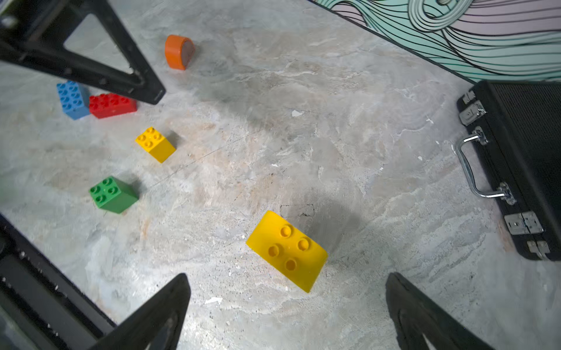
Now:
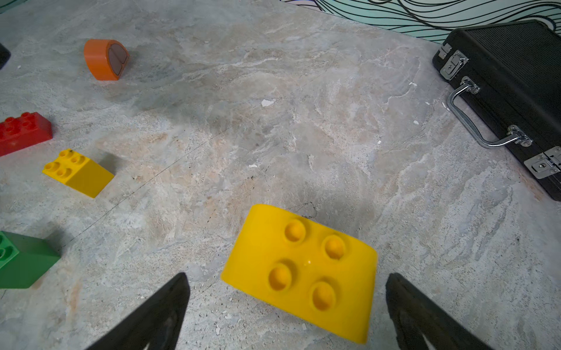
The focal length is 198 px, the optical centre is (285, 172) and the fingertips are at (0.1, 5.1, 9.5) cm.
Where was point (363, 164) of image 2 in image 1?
[362, 184]
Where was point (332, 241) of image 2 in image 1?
[302, 241]
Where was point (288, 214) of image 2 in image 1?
[284, 221]
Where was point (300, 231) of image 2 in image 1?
[288, 232]
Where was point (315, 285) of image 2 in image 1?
[289, 258]
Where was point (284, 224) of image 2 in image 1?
[281, 226]
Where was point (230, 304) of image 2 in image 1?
[240, 259]
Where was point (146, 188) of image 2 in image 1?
[196, 164]
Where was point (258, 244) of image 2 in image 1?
[265, 233]
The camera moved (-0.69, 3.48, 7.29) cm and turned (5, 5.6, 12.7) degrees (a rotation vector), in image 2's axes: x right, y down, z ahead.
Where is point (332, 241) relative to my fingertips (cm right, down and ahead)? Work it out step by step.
In image 1: (302, 241)
Lens distortion: small
Corrected for the turn = (302, 241) rotated by (-5, -5.6, -12.7) degrees = (300, 257)
Disparity in x = 300 − 332 = -32 px
Pixels from centre = 300 − 285 = 15 px
Depth = (focal length × move right − pixels from centre × move ahead) / disparity = (198 × (-0.69) − 15 × 7.29) / (-32) = (-136.62 − 109.35) / (-32) = -245.97 / (-32) = 7.7 cm
Right of the camera ≈ 1.8 cm
Down from the camera ≈ 2.5 cm
From the fingertips = (right, down, depth) − fingertips = (1.8, 2.5, 7.7) − (0.1, 5.1, 9.5) = (1.7, -2.6, -1.8) cm
If I closed now, would that point be between the fingertips? no
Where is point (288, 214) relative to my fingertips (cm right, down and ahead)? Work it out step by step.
In image 1: (284, 221)
Lens distortion: small, but non-square pixels can throw off triangulation
Depth ≈ 8.2 cm
Right of the camera = (x − centre x) × depth / focal length = (288 − 285) × 8.2 / 198 = 0.1 cm
Down from the camera = (y − centre y) × depth / focal length = (214 − 172) × 8.2 / 198 = 1.7 cm
From the fingertips = (right, down, depth) − fingertips = (0.1, 1.7, 8.2) − (0.1, 5.1, 9.5) = (0.0, -3.4, -1.3) cm
If I closed now, would that point be between the fingertips? no
